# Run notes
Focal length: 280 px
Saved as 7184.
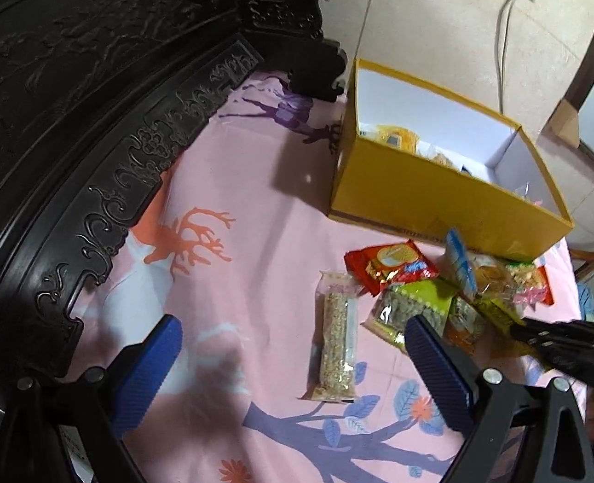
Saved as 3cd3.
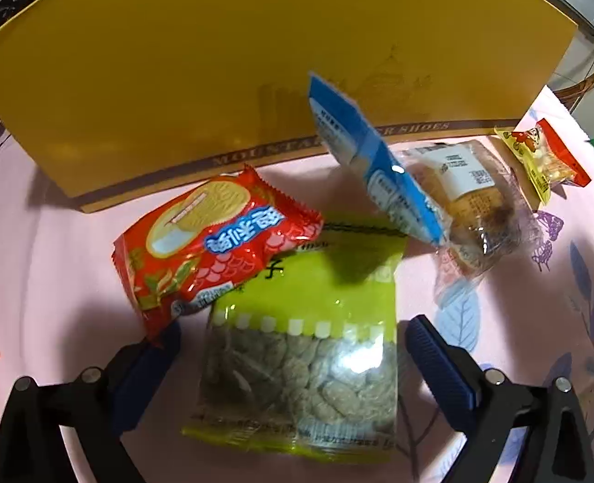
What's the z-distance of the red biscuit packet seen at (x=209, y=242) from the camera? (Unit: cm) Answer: 9.4cm
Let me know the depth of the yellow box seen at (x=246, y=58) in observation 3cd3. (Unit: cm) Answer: 8.7cm
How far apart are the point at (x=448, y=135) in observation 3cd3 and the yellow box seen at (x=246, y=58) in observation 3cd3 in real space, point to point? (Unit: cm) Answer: 14.1cm
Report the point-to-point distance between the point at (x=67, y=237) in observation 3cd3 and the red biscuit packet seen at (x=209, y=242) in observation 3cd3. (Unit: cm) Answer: 11.0cm
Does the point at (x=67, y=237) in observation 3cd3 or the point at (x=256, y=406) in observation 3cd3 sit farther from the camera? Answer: the point at (x=67, y=237) in observation 3cd3
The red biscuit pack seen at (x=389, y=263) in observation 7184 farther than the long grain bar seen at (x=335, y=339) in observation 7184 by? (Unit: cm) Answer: 3.8cm
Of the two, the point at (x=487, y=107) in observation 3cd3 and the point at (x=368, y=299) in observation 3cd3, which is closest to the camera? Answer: the point at (x=368, y=299) in observation 3cd3
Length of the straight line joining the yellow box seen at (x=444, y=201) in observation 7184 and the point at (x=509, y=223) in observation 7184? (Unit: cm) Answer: 9.8cm
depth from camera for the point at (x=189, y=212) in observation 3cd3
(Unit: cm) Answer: 10.3cm
